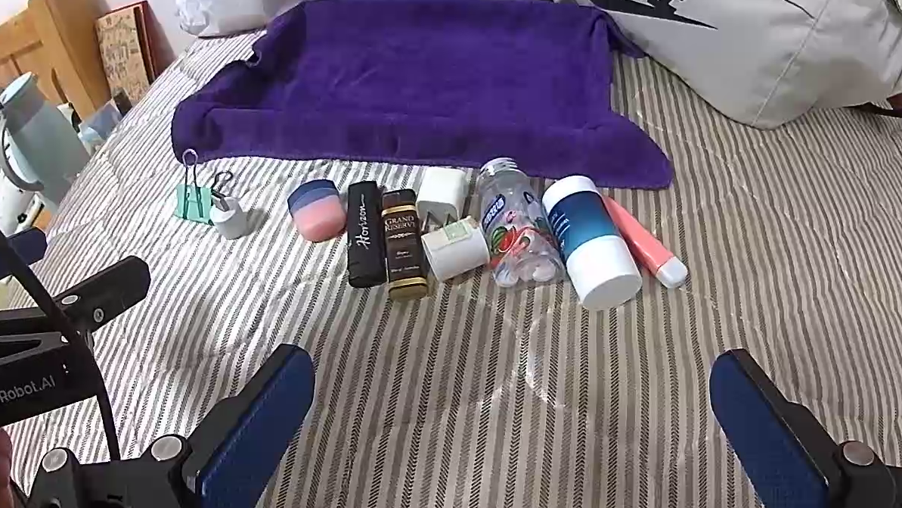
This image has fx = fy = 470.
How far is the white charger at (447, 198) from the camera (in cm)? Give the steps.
Real size ≈ 3.1 cm
Edges: (416, 195), (467, 200)
Apparent size = √((467 - 416)² + (200 - 195)²) = 51 px
Depth = focal length · real size / apparent size = 470 · 3.1 / 51 = 28.6 cm
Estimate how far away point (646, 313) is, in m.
0.26
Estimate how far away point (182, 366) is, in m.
0.22
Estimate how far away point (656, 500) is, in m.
0.18
